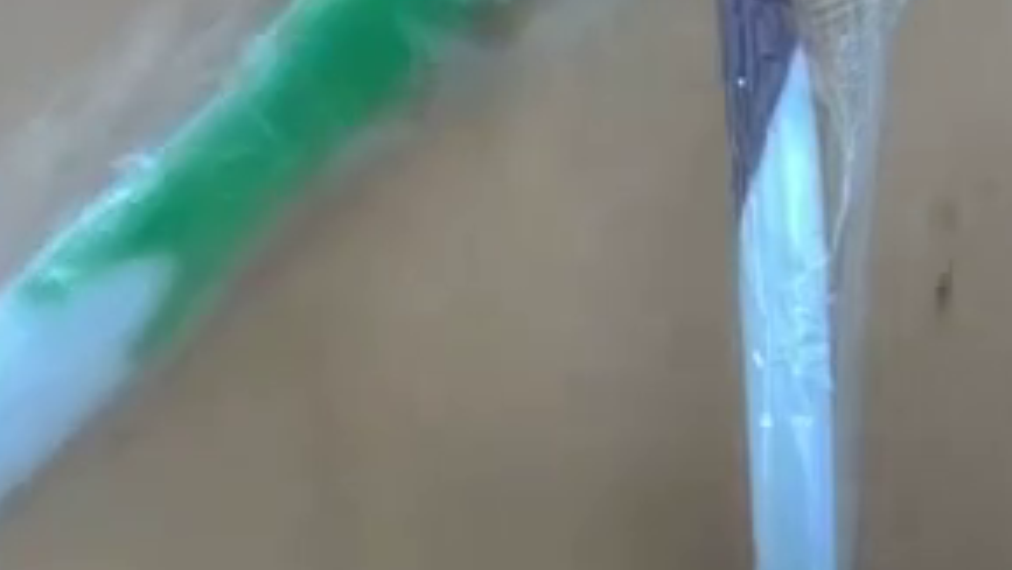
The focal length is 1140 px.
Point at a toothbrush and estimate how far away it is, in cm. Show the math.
Position in the image: (120, 285)
Edge pixels: (120, 183), (222, 284)
Size in the image = sqrt((222 - 120)^2 + (284 - 183)^2) = 144 px
True size ≈ 1.4 cm
Distance from the camera = focal length * true size / size in the image = 1140 * 1.4 / 144 = 11.1 cm
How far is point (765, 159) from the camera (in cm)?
9.3
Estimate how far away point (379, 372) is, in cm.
11.4
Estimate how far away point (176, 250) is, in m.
0.11
